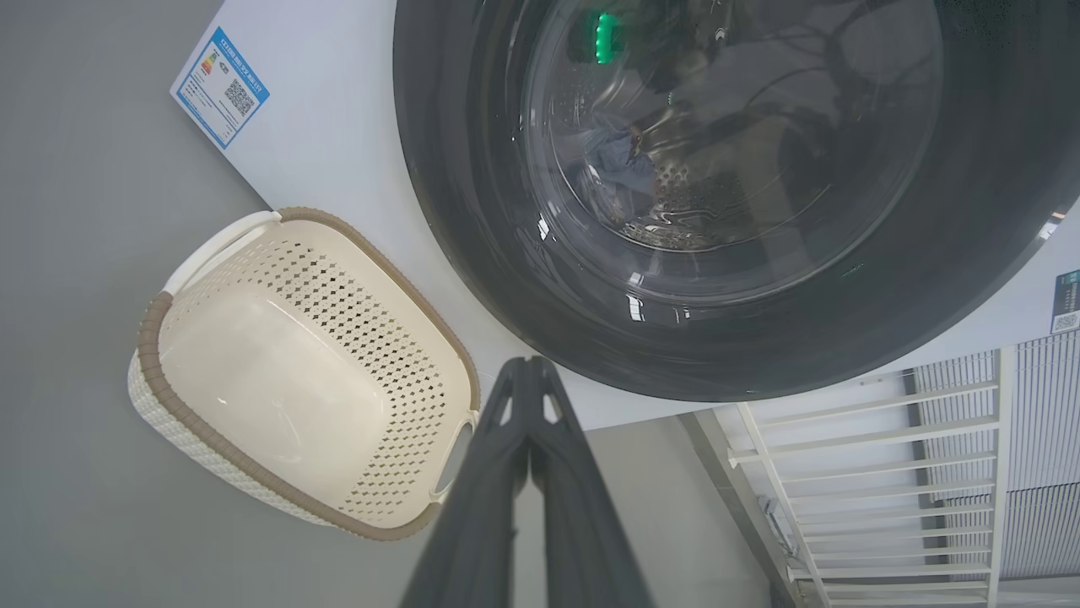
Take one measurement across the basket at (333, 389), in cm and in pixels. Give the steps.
True size ≈ 29.3 cm
Edge pixels: (177, 270), (442, 473)
Size in the image = √((442 − 177)² + (473 − 270)²) = 334 px
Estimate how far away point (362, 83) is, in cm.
34.1
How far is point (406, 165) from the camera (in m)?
0.376
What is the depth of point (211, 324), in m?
0.390
